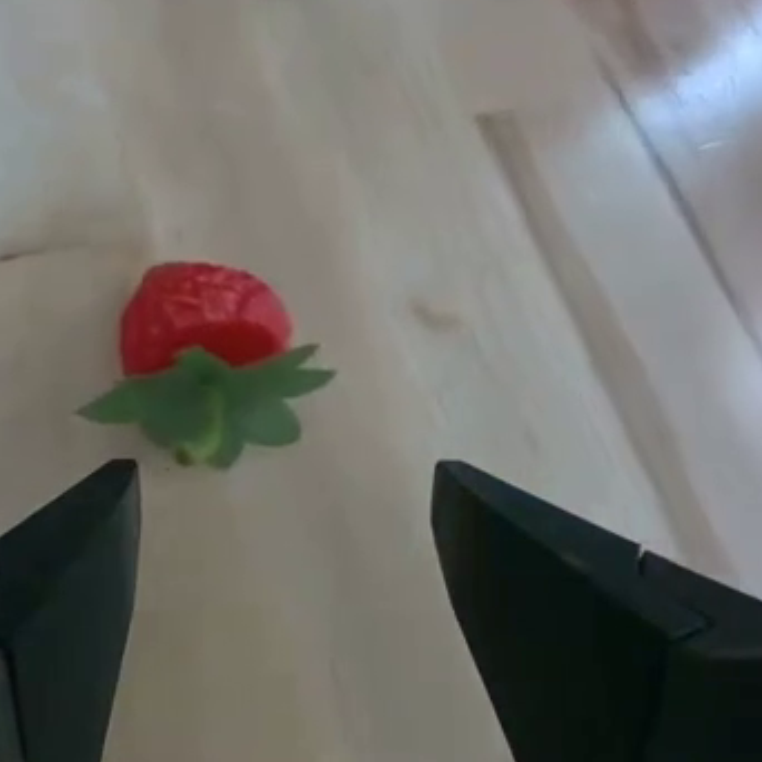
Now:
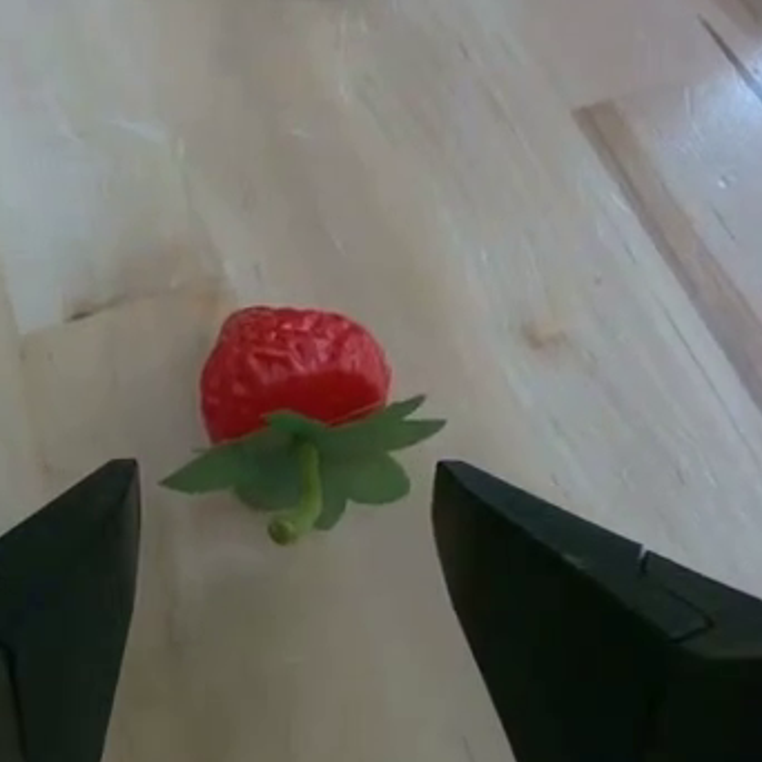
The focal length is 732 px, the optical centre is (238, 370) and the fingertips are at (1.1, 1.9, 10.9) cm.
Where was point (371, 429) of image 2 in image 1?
[269, 374]
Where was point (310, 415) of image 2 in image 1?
[216, 356]
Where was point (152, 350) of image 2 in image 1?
[75, 293]
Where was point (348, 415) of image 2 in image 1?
[249, 359]
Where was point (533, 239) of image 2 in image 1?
[429, 227]
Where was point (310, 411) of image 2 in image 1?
[216, 352]
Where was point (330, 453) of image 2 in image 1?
[234, 397]
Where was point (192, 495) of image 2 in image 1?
[103, 425]
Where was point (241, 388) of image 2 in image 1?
[156, 330]
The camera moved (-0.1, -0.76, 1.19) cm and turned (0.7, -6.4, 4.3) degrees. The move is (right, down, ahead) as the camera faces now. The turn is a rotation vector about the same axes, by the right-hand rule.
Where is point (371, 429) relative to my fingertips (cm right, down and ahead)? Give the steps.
In image 1: (269, 374)
Lens distortion: small
Without the rotation = (269, 374) rotated by (-0.7, 6.4, -4.3) degrees = (352, 378)
Shift in y = 378 - 429 = -51 px
Pixels from centre = 378 - 370 = 8 px
Depth = (focal length · move down - pixels from centre · move ahead) / shift = (732 · (-0.76) - 8 · 1.19) / (-51) = (-556.32 - 9.52) / (-51) = -565.84 / (-51) = 11.1 cm
Right of the camera = (x - centre x) · depth / focal length = (371 - 238) · 11.1 / 732 = 2.0 cm
Down from the camera = (y - centre y) · depth / focal length = (429 - 370) · 11.1 / 732 = 0.9 cm
Offset = (right, down, depth) - fingertips = (2.0, 0.9, 11.1) - (1.1, 1.9, 10.9) = (0.9, -1.0, 0.2) cm
Is that point where the fingertips would close? maybe
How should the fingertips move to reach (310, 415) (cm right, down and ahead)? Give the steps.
In image 1: (216, 356)
Lens distortion: small
Without the rotation = (216, 356) rotated by (-0.7, 6.4, -4.3) degrees = (297, 364)
Shift in y = 364 - 415 = -51 px
Pixels from centre = 364 - 370 = -6 px
Depth = (focal length · move down - pixels from centre · move ahead) / shift = (732 · (-0.76) - (-6) · 1.19) / (-51) = (-556.32 - (-7.14)) / (-51) = -549.18 / (-51) = 10.8 cm
Right of the camera = (x - centre x) · depth / focal length = (310 - 238) · 10.8 / 732 = 1.1 cm
Down from the camera = (y - centre y) · depth / focal length = (415 - 370) · 10.8 / 732 = 0.7 cm
Offset = (right, down, depth) - fingertips = (1.1, 0.7, 10.8) - (1.1, 1.9, 10.9) = (0.0, -1.2, -0.1) cm
Is that point where the fingertips would close? maybe
